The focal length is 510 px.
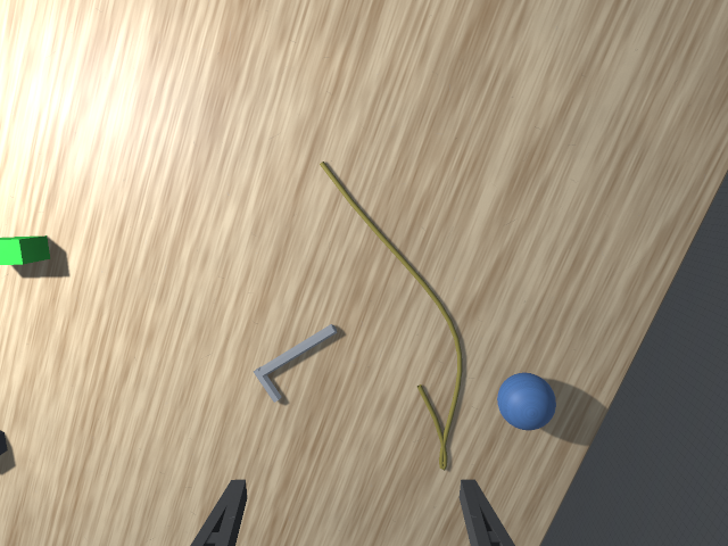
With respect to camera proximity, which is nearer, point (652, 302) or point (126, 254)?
point (652, 302)

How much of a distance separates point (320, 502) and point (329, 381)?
0.11 m

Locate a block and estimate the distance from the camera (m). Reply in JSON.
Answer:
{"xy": [23, 249], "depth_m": 0.410}

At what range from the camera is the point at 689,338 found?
78.6cm

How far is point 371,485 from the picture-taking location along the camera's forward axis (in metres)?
0.44

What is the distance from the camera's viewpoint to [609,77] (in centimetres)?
36.2

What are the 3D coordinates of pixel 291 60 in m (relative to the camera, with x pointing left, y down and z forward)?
(0.055, -0.162, 0.386)

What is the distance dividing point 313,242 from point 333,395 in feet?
0.43

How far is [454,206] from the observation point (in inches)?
15.36

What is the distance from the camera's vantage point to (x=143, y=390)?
1.478ft

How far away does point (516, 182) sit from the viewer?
38.2 cm

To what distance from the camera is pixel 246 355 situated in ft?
1.42

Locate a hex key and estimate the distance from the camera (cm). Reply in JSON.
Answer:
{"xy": [288, 357], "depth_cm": 42.0}

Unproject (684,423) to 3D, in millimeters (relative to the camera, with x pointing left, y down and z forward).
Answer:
(-459, 216, 726)

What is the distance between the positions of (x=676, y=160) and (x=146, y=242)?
41.7 centimetres

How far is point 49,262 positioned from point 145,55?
0.641ft

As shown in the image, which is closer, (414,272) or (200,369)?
(414,272)

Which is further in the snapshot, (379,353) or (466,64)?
(379,353)

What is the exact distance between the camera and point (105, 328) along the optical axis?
17.50 inches

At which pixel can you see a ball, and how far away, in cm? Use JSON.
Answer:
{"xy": [527, 402], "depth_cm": 36.7}
